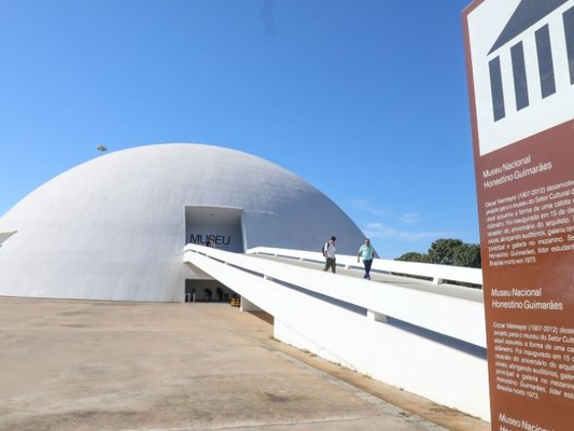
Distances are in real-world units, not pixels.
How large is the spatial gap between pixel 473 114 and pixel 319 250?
92.6ft

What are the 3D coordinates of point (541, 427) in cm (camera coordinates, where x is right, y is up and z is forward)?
(150, -125, 272)

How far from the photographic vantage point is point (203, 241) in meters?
31.3

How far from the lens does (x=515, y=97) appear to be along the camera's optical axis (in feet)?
10.2

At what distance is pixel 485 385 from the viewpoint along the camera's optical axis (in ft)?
16.9

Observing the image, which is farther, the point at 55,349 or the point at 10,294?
the point at 10,294

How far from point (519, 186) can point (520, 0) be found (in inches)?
48.6

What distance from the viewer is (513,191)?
3.03m

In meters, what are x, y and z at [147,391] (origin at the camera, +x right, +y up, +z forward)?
(-1.96, -2.47, 6.57)

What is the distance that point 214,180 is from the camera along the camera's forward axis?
32705mm

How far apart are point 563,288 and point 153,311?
1929cm

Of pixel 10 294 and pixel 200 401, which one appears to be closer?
pixel 200 401

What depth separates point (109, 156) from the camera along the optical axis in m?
36.4

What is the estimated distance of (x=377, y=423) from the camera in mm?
5011

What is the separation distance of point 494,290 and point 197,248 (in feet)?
77.9

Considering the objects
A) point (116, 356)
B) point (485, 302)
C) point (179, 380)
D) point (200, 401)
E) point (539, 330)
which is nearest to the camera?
point (539, 330)

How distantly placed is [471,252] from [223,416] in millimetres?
54613

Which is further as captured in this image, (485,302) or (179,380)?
(179,380)

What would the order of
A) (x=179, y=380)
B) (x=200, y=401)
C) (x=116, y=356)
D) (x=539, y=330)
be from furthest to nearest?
(x=116, y=356)
(x=179, y=380)
(x=200, y=401)
(x=539, y=330)

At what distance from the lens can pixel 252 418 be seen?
17.3 feet

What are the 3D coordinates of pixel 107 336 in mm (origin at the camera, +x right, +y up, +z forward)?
(-4681, -3157, 12251)

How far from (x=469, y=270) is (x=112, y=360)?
8.49m

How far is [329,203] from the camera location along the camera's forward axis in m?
37.1
